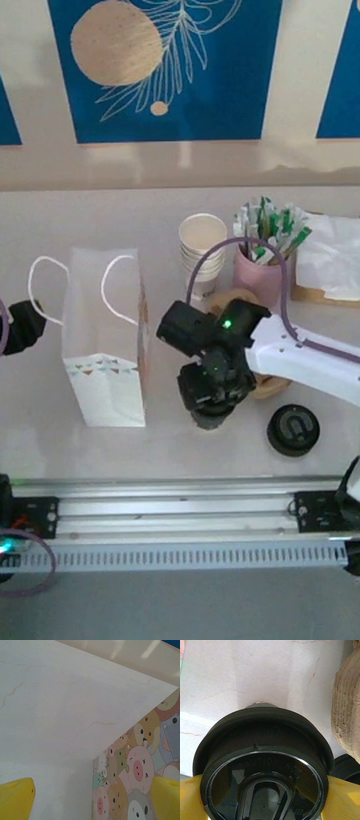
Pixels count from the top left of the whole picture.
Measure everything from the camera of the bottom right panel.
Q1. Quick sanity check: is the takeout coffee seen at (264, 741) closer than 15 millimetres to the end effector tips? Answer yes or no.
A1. No

